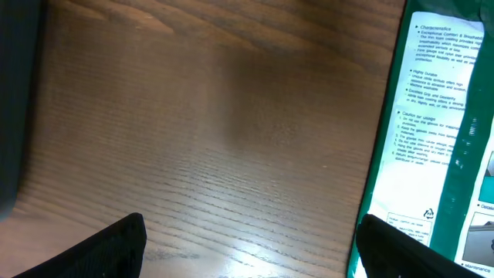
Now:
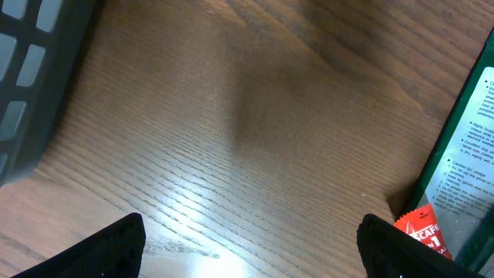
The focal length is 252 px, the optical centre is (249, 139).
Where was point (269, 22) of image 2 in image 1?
[194, 23]
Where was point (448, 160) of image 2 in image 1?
[398, 112]
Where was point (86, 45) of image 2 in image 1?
[34, 84]
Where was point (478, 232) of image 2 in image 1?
[446, 178]
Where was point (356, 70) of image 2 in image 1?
[287, 47]
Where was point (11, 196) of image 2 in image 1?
out of view
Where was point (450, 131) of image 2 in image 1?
[394, 84]
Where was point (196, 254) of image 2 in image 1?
[176, 258]
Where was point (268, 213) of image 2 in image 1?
[236, 204]
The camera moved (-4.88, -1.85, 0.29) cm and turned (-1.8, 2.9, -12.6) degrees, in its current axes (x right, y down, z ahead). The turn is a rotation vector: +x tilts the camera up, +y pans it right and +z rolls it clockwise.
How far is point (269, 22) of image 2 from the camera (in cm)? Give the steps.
Match in image 1: (194, 23)
Lens distortion: small
With the camera's turn undone = (194, 23) rotated by (1.8, -2.9, 12.6) degrees = (208, 1)
Parallax in x = 208 − 269 = -61 px
Pixels from centre = 208 − 249 = -41 px
Depth = (focal length × move right − pixels from centre × move ahead) / parallax = (252 × (-4.88) − (-41) × 0.29) / (-61) = (-1229.76 − (-11.89)) / (-61) = -1217.87 / (-61) = 20.0 cm
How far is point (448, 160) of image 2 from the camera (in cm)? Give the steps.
Match in image 1: (398, 112)
Lens distortion: small
With the camera's turn undone = (398, 112) rotated by (1.8, -2.9, 12.6) degrees = (385, 136)
Parallax in x = 385 − 448 = -63 px
Pixels from centre = 385 − 249 = 136 px
Depth = (focal length × move right − pixels from centre × move ahead) / parallax = (252 × (-4.88) − 136 × 0.29) / (-63) = (-1229.76 − 39.44) / (-63) = -1269.2 / (-63) = 20.1 cm
